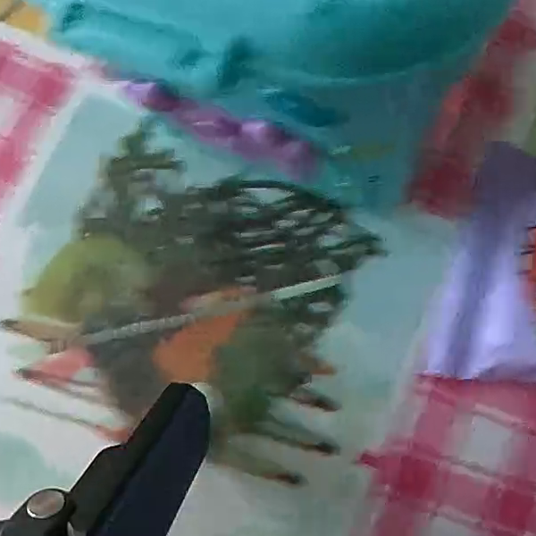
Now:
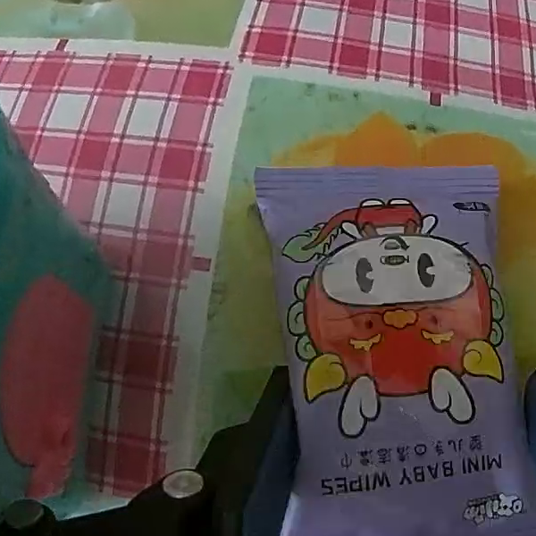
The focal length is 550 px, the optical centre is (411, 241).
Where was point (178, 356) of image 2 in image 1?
[517, 105]
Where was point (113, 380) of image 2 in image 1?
[451, 107]
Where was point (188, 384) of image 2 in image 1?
[522, 129]
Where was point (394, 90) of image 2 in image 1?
out of view
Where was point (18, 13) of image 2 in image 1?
out of view
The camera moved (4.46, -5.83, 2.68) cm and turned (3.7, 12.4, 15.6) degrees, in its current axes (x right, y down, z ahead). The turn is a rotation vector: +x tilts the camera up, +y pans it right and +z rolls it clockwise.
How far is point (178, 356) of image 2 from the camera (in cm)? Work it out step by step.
Same point in image 1: (517, 105)
Lens distortion: too large to triangulate
Depth by eye: about 12.4 cm
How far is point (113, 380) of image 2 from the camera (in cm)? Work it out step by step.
Same point in image 1: (451, 107)
Lens distortion: too large to triangulate
Depth by eye: about 11.8 cm
